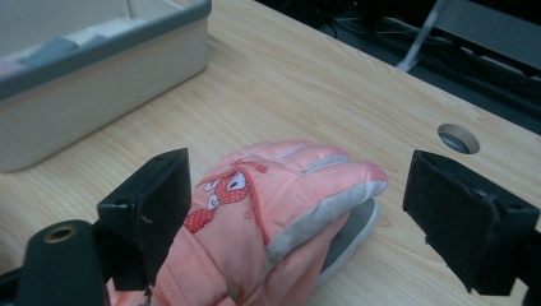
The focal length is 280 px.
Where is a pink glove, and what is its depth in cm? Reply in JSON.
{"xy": [277, 195], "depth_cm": 15.4}
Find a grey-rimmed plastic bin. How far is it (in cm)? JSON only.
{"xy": [138, 38], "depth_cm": 24.6}
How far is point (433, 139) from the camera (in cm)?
32.5
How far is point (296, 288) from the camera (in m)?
0.16
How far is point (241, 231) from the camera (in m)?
0.14
